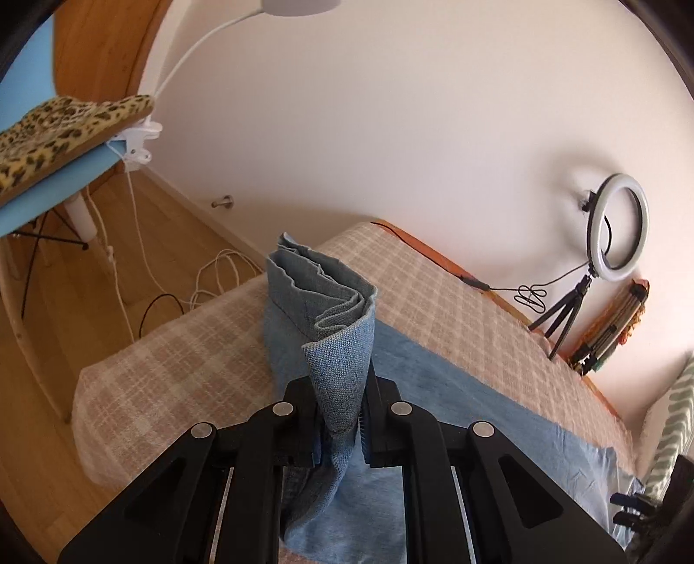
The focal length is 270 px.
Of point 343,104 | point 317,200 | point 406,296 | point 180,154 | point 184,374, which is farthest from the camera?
point 180,154

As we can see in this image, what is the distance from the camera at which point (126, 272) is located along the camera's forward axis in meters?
0.574

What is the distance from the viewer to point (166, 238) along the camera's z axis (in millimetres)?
745

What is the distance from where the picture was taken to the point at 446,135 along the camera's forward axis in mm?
488

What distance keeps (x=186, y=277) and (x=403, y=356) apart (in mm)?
664

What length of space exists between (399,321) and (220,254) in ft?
2.272

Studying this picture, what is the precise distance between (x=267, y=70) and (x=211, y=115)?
0.919ft

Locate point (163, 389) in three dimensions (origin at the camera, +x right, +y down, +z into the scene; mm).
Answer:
(-130, 74, 153)

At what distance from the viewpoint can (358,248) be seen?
0.436 m

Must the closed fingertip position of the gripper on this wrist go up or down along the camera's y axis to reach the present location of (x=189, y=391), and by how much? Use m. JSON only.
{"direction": "down", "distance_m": 0.042}

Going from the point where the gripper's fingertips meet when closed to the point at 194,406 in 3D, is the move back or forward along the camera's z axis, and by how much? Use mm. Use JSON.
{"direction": "forward", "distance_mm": 24}

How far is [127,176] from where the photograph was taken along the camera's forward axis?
920mm

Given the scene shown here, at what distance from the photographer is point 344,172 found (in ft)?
2.053

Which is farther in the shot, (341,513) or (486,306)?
(486,306)

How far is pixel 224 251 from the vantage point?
32.66 inches

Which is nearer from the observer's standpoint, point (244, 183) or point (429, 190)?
point (429, 190)

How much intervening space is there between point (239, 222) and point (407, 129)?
0.605 metres

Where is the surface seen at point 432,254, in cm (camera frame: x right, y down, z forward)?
(20.1, -7.3, 57.3)

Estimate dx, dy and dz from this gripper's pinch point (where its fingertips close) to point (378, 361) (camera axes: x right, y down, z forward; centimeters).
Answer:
(3.5, 3.5, 11.3)

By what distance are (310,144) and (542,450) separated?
790 mm

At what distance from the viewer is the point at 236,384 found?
0.597 ft

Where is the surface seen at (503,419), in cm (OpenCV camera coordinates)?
(18.8, 15.4, 24.2)

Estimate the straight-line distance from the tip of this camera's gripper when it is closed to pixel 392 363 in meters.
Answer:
0.133

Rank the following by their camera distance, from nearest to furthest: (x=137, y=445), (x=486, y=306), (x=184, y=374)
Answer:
(x=137, y=445), (x=184, y=374), (x=486, y=306)

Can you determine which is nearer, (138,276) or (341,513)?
(341,513)

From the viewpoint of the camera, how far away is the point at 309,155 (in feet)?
2.108

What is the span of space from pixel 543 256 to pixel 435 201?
0.296m
